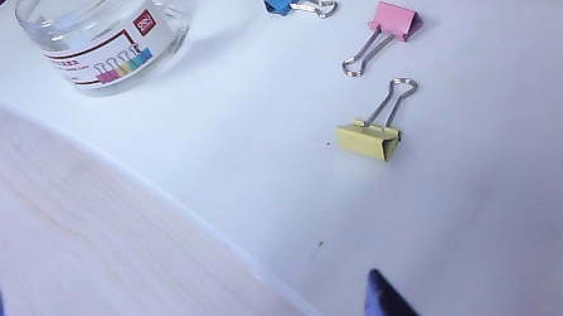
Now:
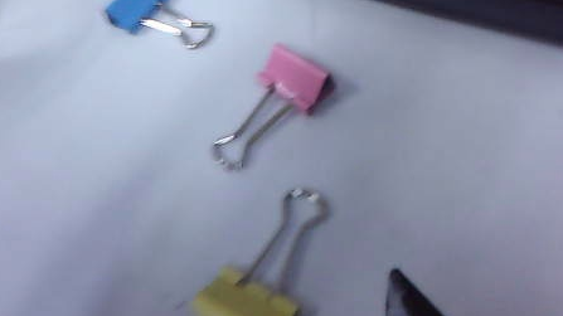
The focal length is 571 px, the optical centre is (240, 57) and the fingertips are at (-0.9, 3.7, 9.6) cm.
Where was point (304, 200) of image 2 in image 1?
[401, 84]
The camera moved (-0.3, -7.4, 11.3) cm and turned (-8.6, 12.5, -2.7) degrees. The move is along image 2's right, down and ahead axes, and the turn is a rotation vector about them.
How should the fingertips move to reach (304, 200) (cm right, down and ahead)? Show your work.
Same point in image 1: (401, 84)
Lens distortion: small
Without the rotation = (401, 84) rotated by (8.6, -12.5, 2.7) degrees = (273, 3)
Shift in y = 3 − 200 = -197 px
Pixels from centre = 3 − 57 = -54 px
Depth = (focal length × move down − pixels from centre × move ahead) ÷ shift = (571 × (-7.4) − (-54) × 11.3) ÷ (-197) = (-4225.4 − (-610.2)) ÷ (-197) = -3615.2 ÷ (-197) = 18.4 cm
Right of the camera = (x − centre x) × depth ÷ focal length = (304 − 240) × 18.4 ÷ 571 = 2.1 cm
Down from the camera = (y − centre y) × depth ÷ focal length = (200 − 57) × 18.4 ÷ 571 = 4.6 cm
Offset = (right, down, depth) − fingertips = (2.1, 4.6, 18.4) − (-0.9, 3.7, 9.6) = (3.0, 0.9, 8.8) cm
Between the fingers? no
